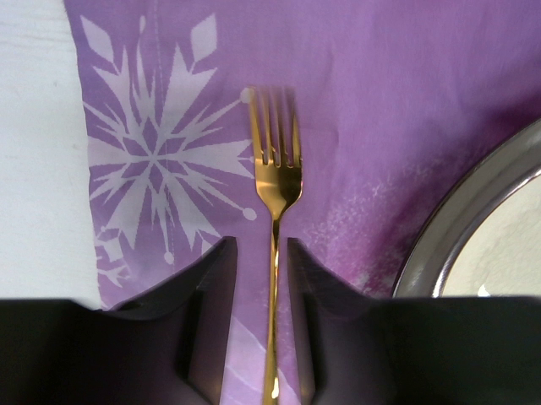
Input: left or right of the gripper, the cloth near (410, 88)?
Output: right
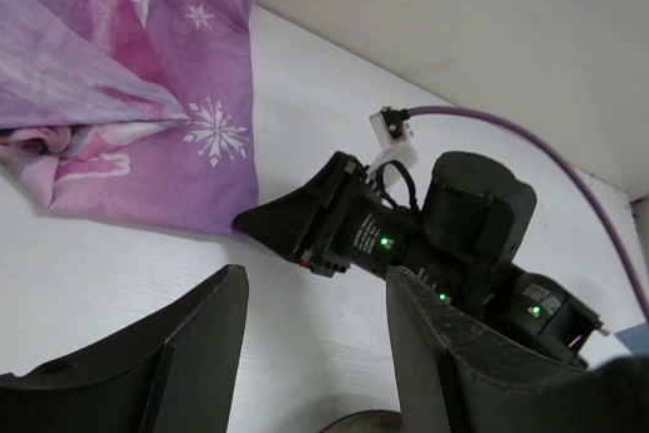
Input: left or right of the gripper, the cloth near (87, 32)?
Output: left
